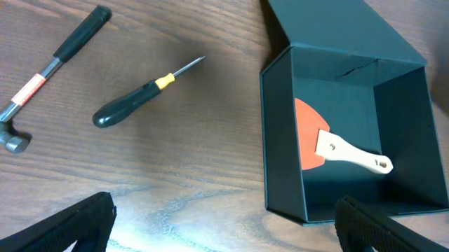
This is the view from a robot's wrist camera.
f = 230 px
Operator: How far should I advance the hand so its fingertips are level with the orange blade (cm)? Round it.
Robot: 21cm
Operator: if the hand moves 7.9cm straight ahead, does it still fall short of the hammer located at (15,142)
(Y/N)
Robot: Y
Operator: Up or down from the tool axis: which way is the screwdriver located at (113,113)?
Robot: down
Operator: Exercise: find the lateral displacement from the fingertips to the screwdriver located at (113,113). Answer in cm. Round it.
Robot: left by 12cm
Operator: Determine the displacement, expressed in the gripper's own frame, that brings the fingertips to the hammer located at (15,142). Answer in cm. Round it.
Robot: left by 20cm, down by 4cm, forward by 12cm
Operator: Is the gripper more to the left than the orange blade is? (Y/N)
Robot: Y
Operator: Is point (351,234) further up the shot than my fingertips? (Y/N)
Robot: N
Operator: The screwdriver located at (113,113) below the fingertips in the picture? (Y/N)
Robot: N
